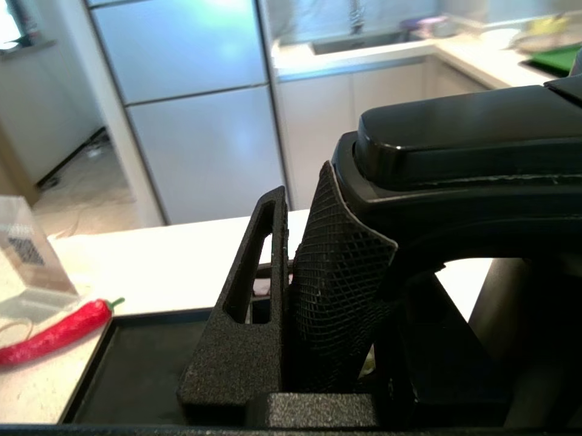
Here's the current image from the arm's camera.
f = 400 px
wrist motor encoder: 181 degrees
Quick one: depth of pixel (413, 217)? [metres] about 0.062 m
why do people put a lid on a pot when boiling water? A lid traps heat and steam, so the water boils faster and uses less energy.
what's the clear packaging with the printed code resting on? the light-coloured countertop
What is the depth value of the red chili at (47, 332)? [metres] about 0.442 m
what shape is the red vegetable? It's long and slender, narrowing toward its green stem.
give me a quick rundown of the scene A black gripper with mesh-textured padding fills much of the view, over a dark tray on a pale counter. A red pepper and some clear packaging with a printed code are on the left. Behind it is a blurry kitchen with a sink, pale cabinets and large bluish-grey panels.
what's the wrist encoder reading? The wrist motor encoder reads 181 degrees.
